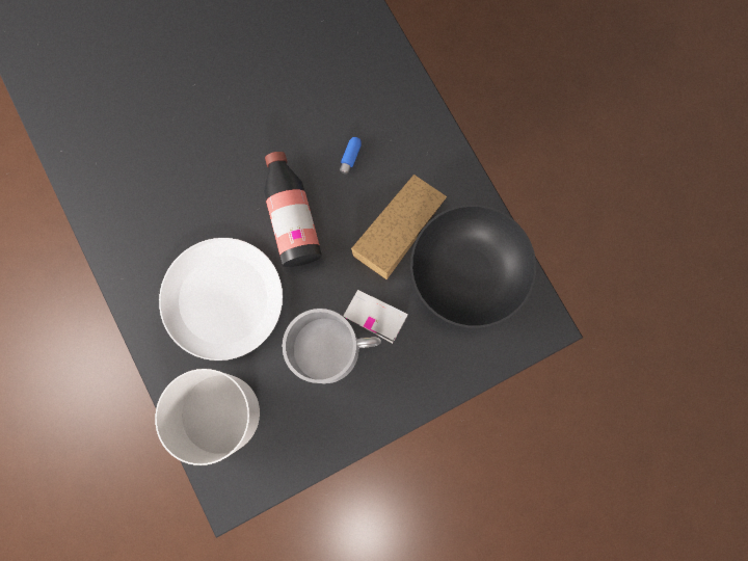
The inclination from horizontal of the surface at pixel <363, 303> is 21 deg.
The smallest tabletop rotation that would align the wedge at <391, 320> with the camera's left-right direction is 29 deg.
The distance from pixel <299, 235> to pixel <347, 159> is 6 inches.
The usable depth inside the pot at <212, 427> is 4 inches.
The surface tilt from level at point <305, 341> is 0 deg.
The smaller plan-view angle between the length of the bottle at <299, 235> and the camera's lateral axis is 75 deg.
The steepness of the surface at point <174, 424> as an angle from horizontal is 87 deg.
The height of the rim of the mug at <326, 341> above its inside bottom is 3 inches.
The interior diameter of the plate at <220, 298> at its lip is 7 inches.
